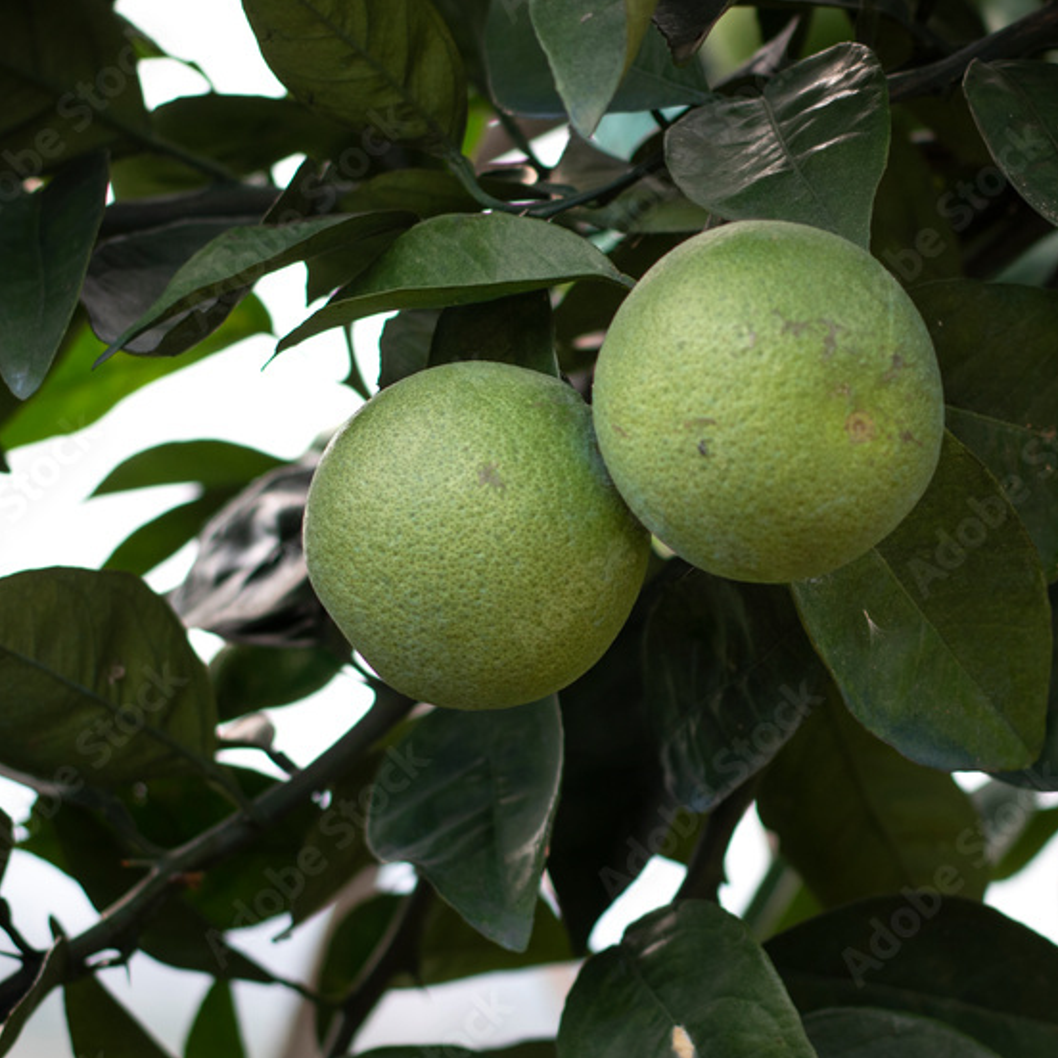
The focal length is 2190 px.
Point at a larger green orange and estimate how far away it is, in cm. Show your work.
Pixel: (767, 403)
Edges: (729, 227), (809, 575)
Span in pixels = √((809 − 729)² + (575 − 227)²) = 357 px
Real span ≈ 6.5 cm
Distance = focal length × real span ÷ span in pixels = 2190 × 6.5 ÷ 357 = 39.9 cm
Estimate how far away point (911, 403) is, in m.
0.401
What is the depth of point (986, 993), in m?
0.520
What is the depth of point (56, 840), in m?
0.570
